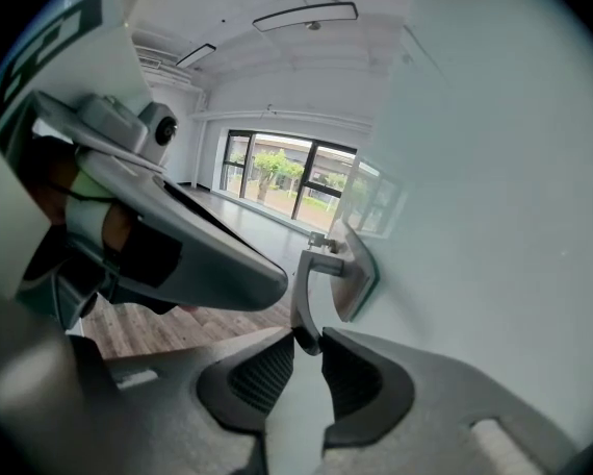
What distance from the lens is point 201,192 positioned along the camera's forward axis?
3845mm

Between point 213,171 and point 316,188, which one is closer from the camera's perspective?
point 316,188

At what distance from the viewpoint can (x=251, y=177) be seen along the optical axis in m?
3.648

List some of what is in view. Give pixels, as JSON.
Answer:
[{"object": "lever handle", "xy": [305, 293]}]

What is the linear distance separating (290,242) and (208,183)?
3106 millimetres

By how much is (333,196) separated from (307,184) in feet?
1.907

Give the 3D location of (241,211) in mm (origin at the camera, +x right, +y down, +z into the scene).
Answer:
(-1156, -542, 3250)

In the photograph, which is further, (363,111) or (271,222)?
(271,222)

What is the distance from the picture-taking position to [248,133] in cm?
334.2

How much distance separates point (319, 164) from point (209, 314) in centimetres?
288.3

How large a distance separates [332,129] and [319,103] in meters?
0.510

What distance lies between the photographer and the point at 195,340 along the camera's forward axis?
87.0 centimetres

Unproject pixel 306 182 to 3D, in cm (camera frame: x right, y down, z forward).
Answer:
(18.7, -108.9, 303.7)

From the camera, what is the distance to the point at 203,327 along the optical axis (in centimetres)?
96.9

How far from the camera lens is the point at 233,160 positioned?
12.290 feet

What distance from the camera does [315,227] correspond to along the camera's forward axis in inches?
123.67

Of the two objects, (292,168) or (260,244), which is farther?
(292,168)

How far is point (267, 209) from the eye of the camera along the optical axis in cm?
345.7
